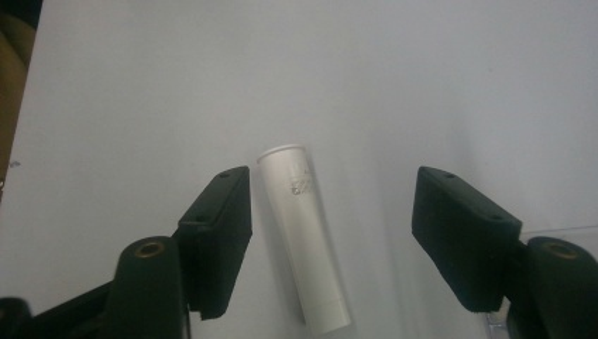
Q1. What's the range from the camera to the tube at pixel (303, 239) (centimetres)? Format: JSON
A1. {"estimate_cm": 14.2}

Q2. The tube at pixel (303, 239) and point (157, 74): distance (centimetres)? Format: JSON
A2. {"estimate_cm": 13.3}

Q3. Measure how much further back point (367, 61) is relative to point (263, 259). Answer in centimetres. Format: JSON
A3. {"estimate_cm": 3.8}

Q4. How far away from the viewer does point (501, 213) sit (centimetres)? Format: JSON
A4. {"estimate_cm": 7.1}

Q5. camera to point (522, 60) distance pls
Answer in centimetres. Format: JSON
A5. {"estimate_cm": 20.8}

